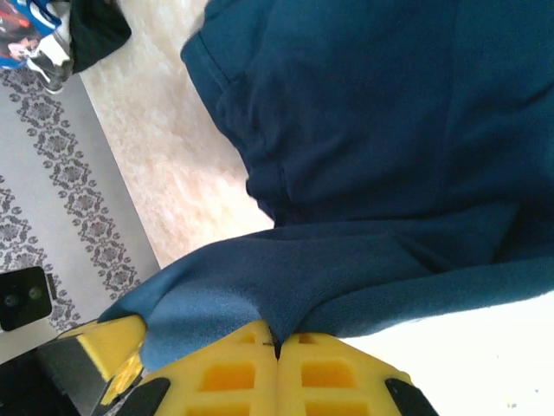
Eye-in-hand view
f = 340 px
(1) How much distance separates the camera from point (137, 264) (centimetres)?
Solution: 74.8 centimetres
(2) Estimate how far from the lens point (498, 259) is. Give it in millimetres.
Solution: 162 millimetres
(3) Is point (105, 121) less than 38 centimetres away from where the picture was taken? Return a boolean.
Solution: false
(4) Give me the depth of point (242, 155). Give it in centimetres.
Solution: 30.6 centimetres
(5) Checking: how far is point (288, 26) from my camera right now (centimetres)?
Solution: 21.7 centimetres
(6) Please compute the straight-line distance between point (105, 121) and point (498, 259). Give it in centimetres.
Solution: 61.0 centimetres
